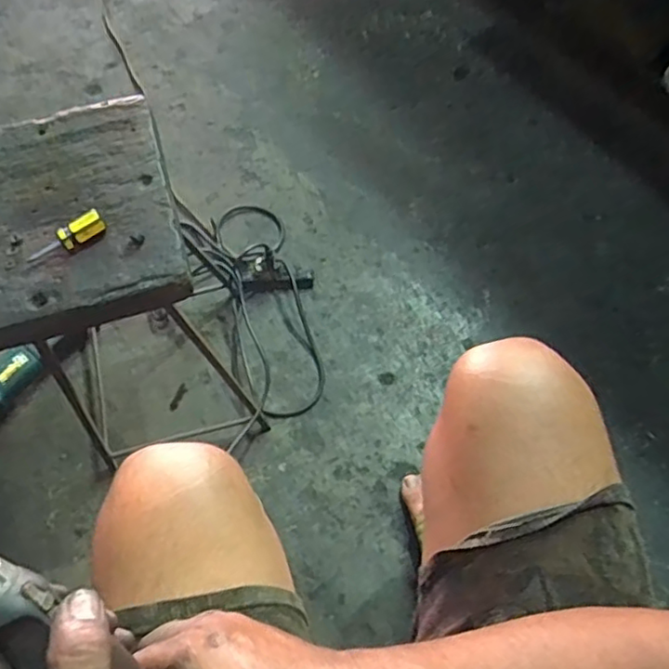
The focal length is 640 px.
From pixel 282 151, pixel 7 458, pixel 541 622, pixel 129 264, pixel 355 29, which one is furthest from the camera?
pixel 355 29

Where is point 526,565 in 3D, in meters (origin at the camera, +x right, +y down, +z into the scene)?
(0.138, 0.166, 0.457)

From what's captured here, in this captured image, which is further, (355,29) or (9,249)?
(355,29)

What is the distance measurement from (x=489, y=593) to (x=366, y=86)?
1.169 m

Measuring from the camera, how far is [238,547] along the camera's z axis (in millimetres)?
457

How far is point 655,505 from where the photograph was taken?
1.004 metres

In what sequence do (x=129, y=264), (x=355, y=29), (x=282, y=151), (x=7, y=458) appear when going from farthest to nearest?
(x=355, y=29) → (x=282, y=151) → (x=7, y=458) → (x=129, y=264)

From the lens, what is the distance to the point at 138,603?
1.383ft

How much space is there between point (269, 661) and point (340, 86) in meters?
1.255

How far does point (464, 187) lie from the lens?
126.9 cm

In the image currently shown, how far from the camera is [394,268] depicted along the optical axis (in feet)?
3.912

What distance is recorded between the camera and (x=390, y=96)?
1.368 meters

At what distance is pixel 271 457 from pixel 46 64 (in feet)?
3.337

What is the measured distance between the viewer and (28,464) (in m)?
1.049

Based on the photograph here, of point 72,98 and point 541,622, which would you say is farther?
point 72,98

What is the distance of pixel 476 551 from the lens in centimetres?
47.9

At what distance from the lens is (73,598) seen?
312 millimetres

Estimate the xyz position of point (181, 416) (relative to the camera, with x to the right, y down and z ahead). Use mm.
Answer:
(-256, 138, 1066)

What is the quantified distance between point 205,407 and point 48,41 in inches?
37.92

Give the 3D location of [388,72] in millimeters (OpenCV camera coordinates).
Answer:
(120, -578, 1402)

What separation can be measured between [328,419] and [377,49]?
88.4 cm

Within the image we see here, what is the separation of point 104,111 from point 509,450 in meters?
0.541

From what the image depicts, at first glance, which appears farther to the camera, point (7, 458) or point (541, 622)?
point (7, 458)
